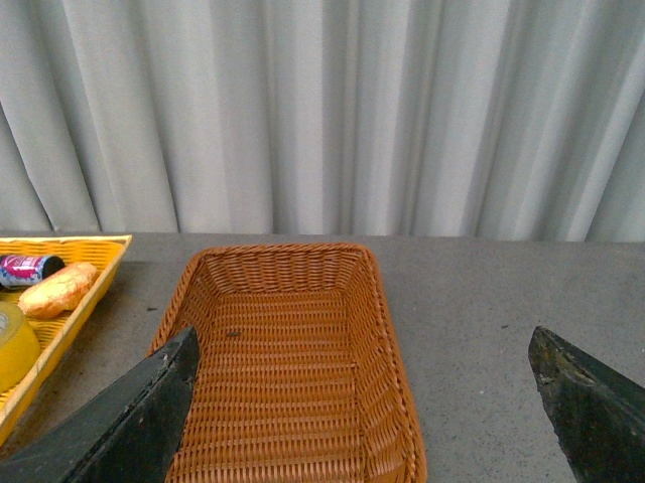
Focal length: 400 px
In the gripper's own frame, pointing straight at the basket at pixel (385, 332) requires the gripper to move down.
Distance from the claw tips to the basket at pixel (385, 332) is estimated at 31.4 cm.
